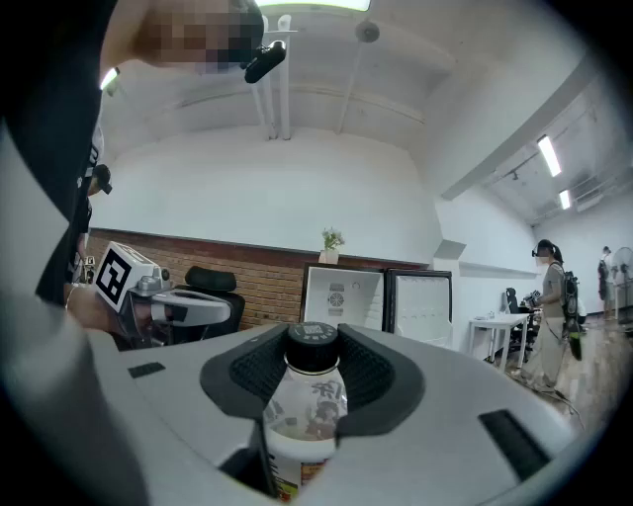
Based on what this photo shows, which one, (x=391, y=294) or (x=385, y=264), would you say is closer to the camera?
(x=391, y=294)

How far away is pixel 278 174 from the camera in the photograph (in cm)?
140.9

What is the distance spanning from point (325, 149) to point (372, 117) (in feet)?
2.570

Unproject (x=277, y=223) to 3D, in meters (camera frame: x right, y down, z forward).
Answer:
(-0.346, -0.235, 1.275)

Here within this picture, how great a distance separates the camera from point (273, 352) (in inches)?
3.28

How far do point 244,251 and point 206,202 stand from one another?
0.660 metres

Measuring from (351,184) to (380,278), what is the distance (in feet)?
3.648

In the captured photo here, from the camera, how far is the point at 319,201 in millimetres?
1371

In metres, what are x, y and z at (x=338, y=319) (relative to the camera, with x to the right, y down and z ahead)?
(0.133, 0.420, 0.850)

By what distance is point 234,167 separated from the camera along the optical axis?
1.386 meters

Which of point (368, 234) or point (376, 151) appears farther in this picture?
point (376, 151)

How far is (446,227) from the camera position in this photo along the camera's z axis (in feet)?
3.964

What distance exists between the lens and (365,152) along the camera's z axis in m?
1.635

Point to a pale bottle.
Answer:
[306, 421]

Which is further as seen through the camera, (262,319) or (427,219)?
(427,219)

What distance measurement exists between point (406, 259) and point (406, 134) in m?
1.752

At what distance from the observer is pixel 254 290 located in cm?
123.6

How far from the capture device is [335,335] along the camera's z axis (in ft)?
0.305
